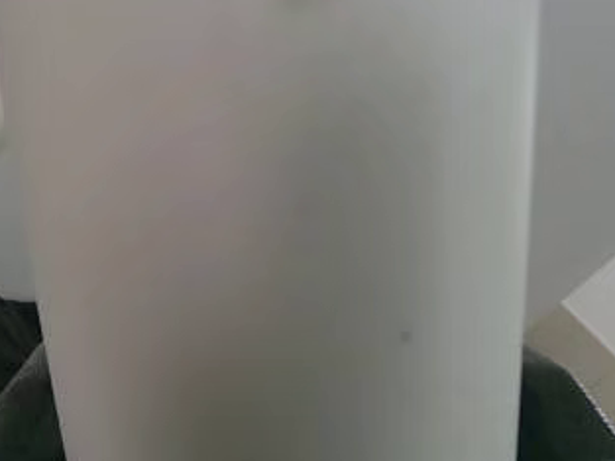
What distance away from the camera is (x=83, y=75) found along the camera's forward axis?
0.195 feet

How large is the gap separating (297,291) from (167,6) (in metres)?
0.022

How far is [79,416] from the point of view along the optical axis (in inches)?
2.32

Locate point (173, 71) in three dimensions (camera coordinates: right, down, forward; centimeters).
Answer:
(-1.0, -1.1, 5.7)

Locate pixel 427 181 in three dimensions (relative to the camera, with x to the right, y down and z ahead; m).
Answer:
(0.009, -0.004, 0.061)

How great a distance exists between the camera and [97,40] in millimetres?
58

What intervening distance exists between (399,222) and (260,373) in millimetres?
15

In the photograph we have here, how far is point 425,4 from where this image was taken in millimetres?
57

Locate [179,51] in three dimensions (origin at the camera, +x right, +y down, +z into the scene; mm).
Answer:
(-9, -13, 57)

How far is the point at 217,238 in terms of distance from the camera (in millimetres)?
60

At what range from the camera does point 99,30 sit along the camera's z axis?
0.190ft

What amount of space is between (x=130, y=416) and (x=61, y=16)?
0.100ft

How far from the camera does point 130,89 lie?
0.191 ft

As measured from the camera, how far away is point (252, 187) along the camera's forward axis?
0.059 metres

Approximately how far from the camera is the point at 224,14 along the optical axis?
5.6 cm
